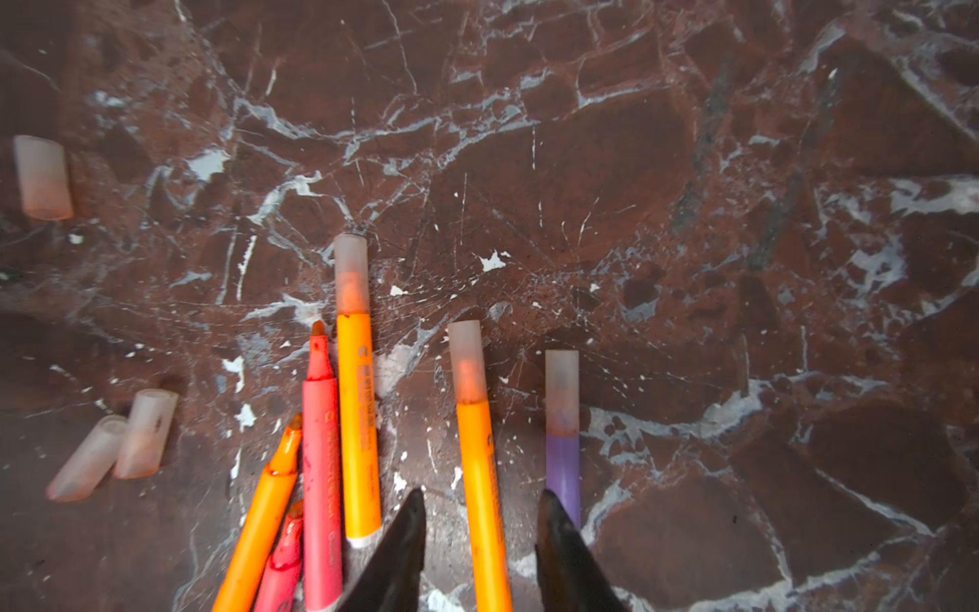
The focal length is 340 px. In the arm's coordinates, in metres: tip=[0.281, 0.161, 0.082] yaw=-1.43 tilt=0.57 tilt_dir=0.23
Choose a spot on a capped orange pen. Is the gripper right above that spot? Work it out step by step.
Capped orange pen: pixel (480, 477)
Where the gripper would land: (480, 443)
Error right in the image: about 0.000 m
Error up in the image: about -0.014 m
Image right, in the arm's axes = (cos(yaw), sin(yaw)) = (cos(-1.43), sin(-1.43)) = (0.140, -0.990)
Image up, in the arm's axes = (-sin(yaw), cos(yaw)) = (0.990, 0.140)
Move = error right * image right + error up * image up = 0.000 * (0.140, -0.990) + (-0.014) * (0.990, 0.140) = (-0.014, -0.002) m
Target = tip + move = (0.281, 0.161) + (-0.014, -0.002) = (0.267, 0.159) m
Distance to move = sqrt((-0.014)^2 + (-0.002)^2) = 0.014 m
Lined up (within 0.02 m)? 0.014 < 0.02, so yes
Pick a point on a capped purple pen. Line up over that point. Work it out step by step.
Capped purple pen: pixel (562, 465)
Where the gripper would land: (480, 443)
Error right in the image: about 0.036 m
Error up in the image: about -0.009 m
Image right, in the arm's axes = (cos(yaw), sin(yaw)) = (cos(-1.43), sin(-1.43)) = (0.140, -0.990)
Image up, in the arm's axes = (-sin(yaw), cos(yaw)) = (0.990, 0.140)
Move = error right * image right + error up * image up = 0.036 * (0.140, -0.990) + (-0.009) * (0.990, 0.140) = (-0.004, -0.037) m
Target = tip + move = (0.281, 0.161) + (-0.004, -0.037) = (0.277, 0.124) m
Distance to move = sqrt((-0.004)^2 + (-0.037)^2) = 0.037 m
Already lined up (within 0.02 m)? 0.037 >= 0.02, so no
